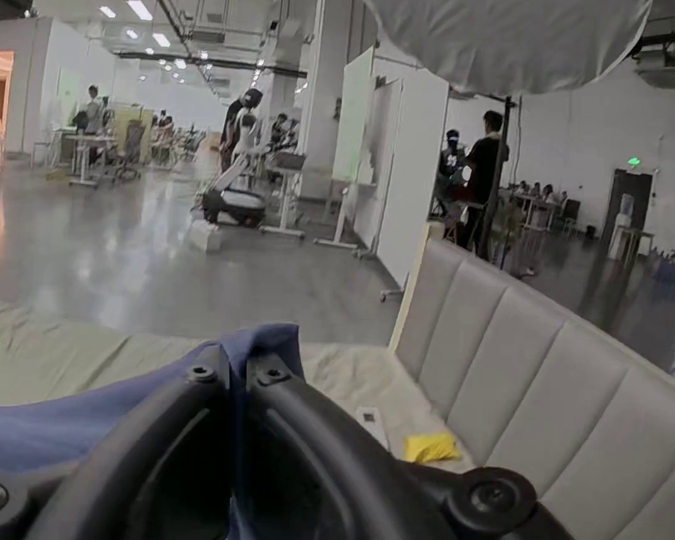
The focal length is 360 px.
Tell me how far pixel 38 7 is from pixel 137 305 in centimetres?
734.0

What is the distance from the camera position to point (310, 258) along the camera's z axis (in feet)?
10.999

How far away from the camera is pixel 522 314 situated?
0.645 meters

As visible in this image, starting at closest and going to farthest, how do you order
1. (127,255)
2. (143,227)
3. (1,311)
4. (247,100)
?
(1,311), (127,255), (143,227), (247,100)

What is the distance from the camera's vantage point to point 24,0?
11.214 feet

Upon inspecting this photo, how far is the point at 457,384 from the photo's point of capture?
783mm

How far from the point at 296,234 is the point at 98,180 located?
323.2 centimetres

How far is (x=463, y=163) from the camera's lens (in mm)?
3790

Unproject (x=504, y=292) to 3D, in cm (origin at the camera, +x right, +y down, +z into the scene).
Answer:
(34.4, 5.6, 70.6)

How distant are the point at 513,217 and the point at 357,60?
273.3cm

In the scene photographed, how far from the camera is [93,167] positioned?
4696 millimetres

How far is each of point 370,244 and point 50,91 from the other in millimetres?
6458

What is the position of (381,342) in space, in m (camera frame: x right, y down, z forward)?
(0.271, 0.427, 2.138)

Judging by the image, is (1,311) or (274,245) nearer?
(1,311)

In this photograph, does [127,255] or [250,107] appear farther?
[250,107]

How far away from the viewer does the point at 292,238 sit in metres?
3.871

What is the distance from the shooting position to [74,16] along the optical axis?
4.587 meters

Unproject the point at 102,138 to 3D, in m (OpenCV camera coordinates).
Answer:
(-3.684, -2.027, 4.530)

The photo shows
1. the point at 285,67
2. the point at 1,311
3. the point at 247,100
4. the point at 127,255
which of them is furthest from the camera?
the point at 285,67

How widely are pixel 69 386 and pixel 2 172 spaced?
591.3cm

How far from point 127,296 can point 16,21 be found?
6820mm

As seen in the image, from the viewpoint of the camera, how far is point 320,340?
2025 millimetres

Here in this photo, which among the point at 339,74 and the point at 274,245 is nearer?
the point at 274,245
